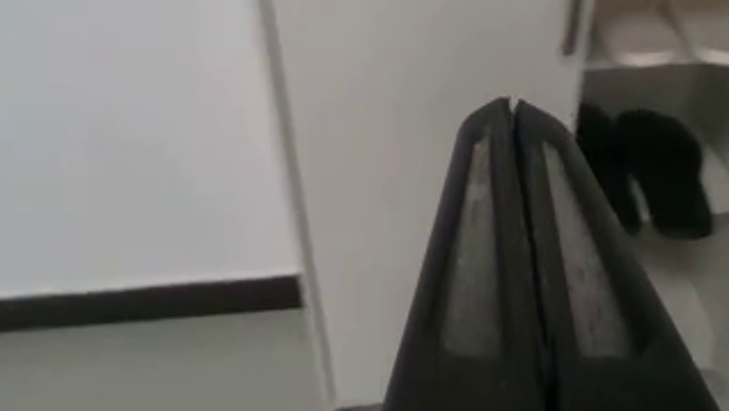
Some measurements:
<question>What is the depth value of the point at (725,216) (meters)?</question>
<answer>0.839</answer>
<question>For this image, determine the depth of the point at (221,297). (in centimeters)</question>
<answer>113.4</answer>
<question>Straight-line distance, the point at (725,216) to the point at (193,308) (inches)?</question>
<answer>29.3</answer>
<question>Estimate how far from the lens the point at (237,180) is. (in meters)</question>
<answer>0.996</answer>
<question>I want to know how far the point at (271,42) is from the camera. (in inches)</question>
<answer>20.8</answer>
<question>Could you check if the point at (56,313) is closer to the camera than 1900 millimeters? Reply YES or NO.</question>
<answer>YES</answer>
